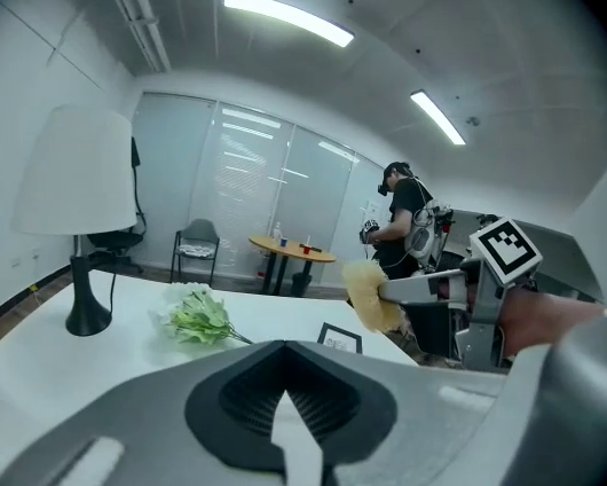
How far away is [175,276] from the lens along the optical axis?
1.721 meters

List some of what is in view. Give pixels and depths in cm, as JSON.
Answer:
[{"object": "sponge", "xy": [372, 297], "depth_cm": 20.9}]

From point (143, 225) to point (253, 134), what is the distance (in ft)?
6.072

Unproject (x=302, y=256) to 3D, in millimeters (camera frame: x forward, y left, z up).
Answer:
(1433, 3, -109)

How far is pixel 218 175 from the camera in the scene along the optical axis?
6.435 ft

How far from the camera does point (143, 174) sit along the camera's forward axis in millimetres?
1580

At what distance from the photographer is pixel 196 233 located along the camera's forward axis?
180.8 cm

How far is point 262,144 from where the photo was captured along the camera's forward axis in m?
2.097

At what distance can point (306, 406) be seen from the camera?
7.4cm

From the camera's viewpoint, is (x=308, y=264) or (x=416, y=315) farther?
(x=308, y=264)

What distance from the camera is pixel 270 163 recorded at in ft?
7.162

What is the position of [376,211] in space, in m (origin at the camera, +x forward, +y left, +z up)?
(2.967, -1.280, 0.559)

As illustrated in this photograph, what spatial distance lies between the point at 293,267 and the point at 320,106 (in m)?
2.429

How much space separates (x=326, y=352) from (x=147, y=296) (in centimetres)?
45.1

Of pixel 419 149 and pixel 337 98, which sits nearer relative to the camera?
pixel 337 98

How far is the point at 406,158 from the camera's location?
116.35 inches

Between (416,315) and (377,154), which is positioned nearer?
(416,315)

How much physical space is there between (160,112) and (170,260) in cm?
198.5
